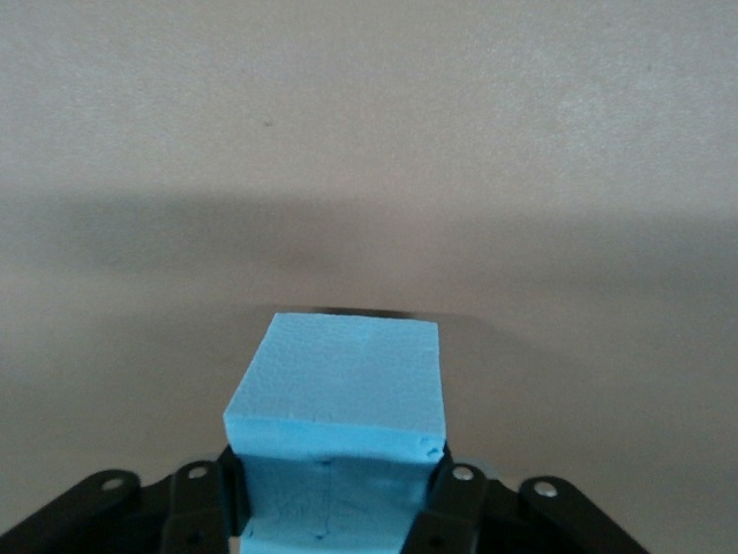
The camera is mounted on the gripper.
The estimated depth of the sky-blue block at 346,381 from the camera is 13 cm.
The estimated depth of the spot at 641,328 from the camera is 17 cm.
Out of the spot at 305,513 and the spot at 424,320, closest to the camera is the spot at 305,513.
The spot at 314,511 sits 13 cm from the camera.
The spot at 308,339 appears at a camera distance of 15 cm.
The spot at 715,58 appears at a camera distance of 14 cm.
